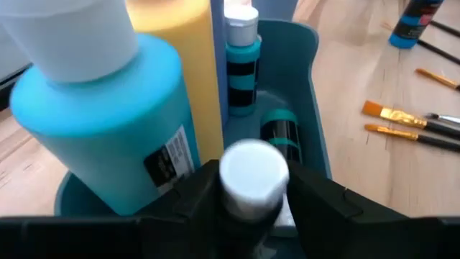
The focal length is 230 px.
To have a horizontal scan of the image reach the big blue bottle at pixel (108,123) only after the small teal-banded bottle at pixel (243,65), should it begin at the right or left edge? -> right
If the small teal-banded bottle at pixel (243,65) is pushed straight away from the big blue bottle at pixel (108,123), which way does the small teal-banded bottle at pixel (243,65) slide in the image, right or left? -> right
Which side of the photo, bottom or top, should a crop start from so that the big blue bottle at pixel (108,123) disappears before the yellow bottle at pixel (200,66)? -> bottom
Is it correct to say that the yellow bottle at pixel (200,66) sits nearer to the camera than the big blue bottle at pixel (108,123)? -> no
